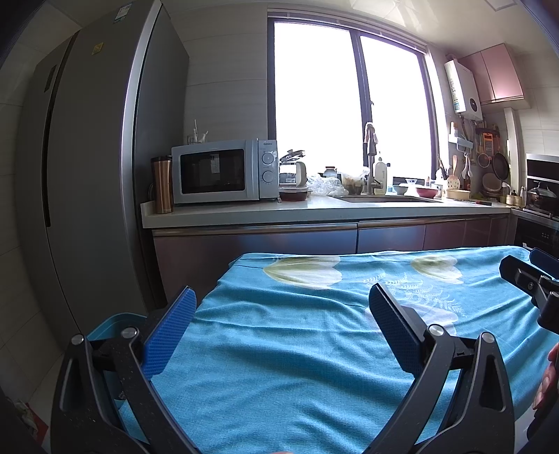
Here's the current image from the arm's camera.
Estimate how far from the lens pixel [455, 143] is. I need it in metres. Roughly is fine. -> 1.23 metres
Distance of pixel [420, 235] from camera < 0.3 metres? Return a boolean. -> false
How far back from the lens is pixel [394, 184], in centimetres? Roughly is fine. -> 134 centimetres
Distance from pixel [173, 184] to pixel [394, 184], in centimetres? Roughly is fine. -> 136 centimetres
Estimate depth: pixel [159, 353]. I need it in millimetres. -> 68 millimetres
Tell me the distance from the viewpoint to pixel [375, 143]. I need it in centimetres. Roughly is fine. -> 99 centimetres
